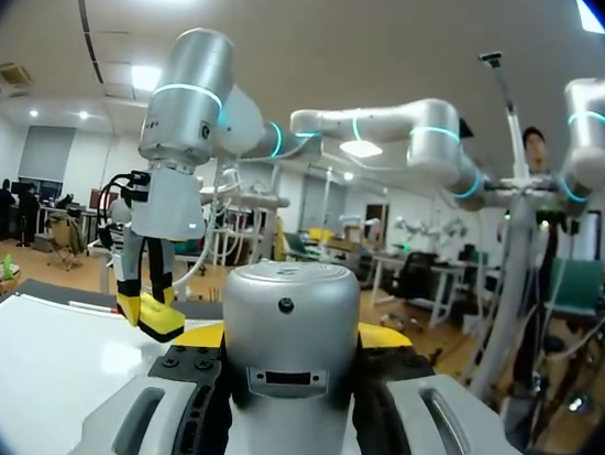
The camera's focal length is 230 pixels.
Prompt: Nearer to camera: pixel column 370, row 218, or pixel column 110, row 163? Answer in a sentence.
Response: Of the two, pixel column 370, row 218 and pixel column 110, row 163, the one nearest the camera is pixel column 110, row 163.

Prompt: how far away is pixel column 244, row 45 from the camera in this shot
Answer in a sentence.
Response: Along the camera's viewing axis, pixel column 244, row 45 is 1.72 m out.

Prompt: In three-dimensional space, how far apart are pixel column 110, row 163 and pixel column 273, row 390? Answer in a sentence.
Response: Measured in 3D, the distance from pixel column 110, row 163 to pixel column 273, row 390 is 5.10 m.

Prompt: Depth-wise, how much farther is pixel column 323, row 183 than pixel column 469, row 343? Answer in a sentence.
Response: The camera's distance to pixel column 323, row 183 is greater than its distance to pixel column 469, row 343 by 3.22 m.

Prompt: What's the length of the vector from pixel column 323, row 183 to pixel column 244, row 45? Answer in a sentence.
Response: Between pixel column 323, row 183 and pixel column 244, row 45, the distance is 3.52 m.

Prompt: Depth of pixel column 367, row 225 from the viewer? Answer in a sentence.
Response: The distance between the camera and pixel column 367, row 225 comes out to 5.14 m.

Prompt: What's the depth to pixel column 273, row 390? Answer in a sentence.
Response: From the lens, pixel column 273, row 390 is about 0.07 m away.

